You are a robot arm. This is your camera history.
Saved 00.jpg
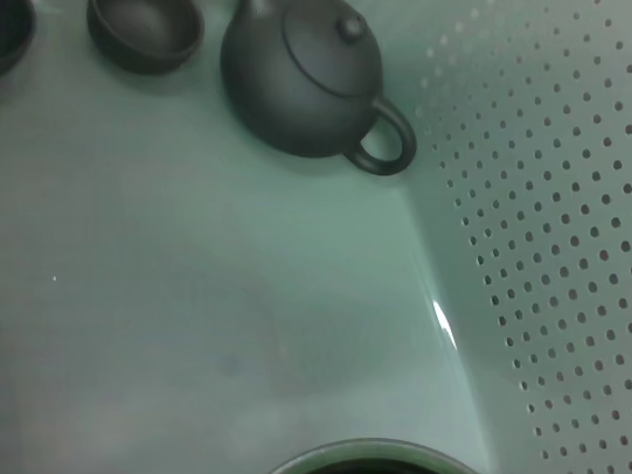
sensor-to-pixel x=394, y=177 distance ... 38 centimeters.
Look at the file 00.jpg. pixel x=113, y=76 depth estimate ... 31 centimeters.
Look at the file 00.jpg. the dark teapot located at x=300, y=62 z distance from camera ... 30 centimeters.
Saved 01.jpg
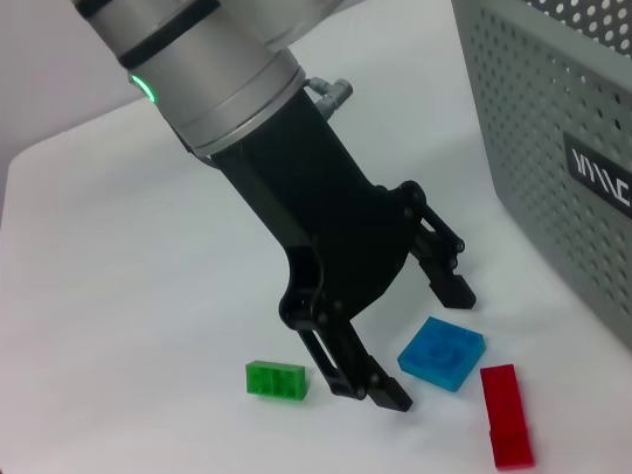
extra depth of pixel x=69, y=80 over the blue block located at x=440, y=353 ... 36 centimeters.
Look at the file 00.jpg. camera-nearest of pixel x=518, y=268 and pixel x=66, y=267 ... Pixel x=66, y=267.
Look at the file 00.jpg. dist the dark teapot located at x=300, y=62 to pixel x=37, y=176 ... 12 centimeters.
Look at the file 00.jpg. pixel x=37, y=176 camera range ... 28 centimeters.
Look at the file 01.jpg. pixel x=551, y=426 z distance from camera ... 31 centimeters.
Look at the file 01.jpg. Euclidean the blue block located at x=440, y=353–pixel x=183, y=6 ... 20 centimeters.
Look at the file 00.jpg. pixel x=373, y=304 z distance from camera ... 34 centimeters.
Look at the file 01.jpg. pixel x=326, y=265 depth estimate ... 28 centimeters.
